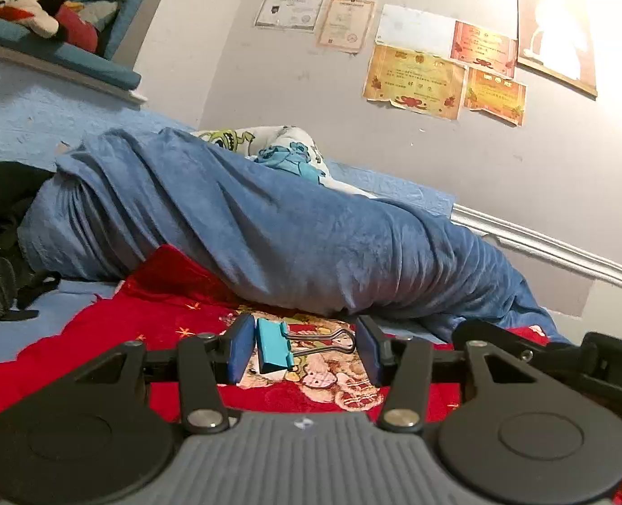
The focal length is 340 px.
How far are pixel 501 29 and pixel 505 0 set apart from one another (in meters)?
0.186

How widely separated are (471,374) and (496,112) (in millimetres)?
1339

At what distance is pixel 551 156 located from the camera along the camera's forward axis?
3.411 ft

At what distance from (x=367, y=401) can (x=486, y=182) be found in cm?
99.8

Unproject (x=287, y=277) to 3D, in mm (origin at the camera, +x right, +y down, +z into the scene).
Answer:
(-46, 50, 666)

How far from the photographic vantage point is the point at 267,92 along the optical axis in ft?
4.195

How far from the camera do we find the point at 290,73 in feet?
4.098

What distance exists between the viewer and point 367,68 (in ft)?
3.857

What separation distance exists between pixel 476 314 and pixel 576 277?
68.9 centimetres

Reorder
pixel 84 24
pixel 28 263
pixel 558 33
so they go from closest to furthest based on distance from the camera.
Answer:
1. pixel 28 263
2. pixel 84 24
3. pixel 558 33

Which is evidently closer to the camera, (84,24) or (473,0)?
(84,24)

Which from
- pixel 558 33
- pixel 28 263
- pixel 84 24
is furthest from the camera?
pixel 558 33

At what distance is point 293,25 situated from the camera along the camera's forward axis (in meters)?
1.216

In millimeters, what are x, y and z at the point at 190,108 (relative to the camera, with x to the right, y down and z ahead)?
(-507, -602, 1255)

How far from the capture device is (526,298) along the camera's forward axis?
830 mm

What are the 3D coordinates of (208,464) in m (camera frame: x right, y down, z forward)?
(-0.018, 0.037, 0.048)

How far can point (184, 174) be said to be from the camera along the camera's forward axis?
0.615 m

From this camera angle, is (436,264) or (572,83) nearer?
(436,264)

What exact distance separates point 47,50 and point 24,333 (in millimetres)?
656

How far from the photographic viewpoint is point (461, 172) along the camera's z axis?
1.150 m

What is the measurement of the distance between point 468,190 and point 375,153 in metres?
0.382

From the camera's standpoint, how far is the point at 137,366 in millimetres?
79
